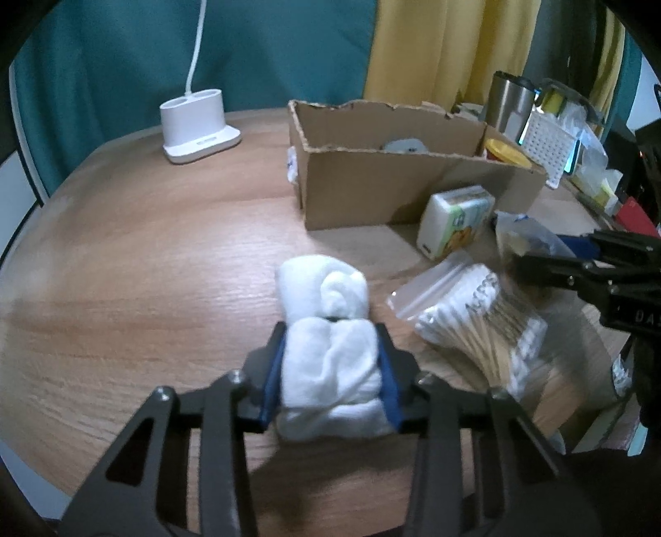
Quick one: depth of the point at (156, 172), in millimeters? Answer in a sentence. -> Measured from the camera, the point at (156, 172) is 244 mm away.
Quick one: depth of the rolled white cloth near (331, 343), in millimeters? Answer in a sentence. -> Measured from the camera, the rolled white cloth near (331, 343) is 98 mm away.
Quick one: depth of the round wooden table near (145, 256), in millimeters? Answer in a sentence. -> Measured from the camera, the round wooden table near (145, 256) is 159 mm away.
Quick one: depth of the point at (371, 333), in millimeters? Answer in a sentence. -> Measured from the camera, the point at (371, 333) is 104 mm away.
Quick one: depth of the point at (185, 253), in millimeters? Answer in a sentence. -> Measured from the camera, the point at (185, 253) is 164 mm away.
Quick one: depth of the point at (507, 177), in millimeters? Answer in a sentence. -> Measured from the camera, the point at (507, 177) is 172 mm away.
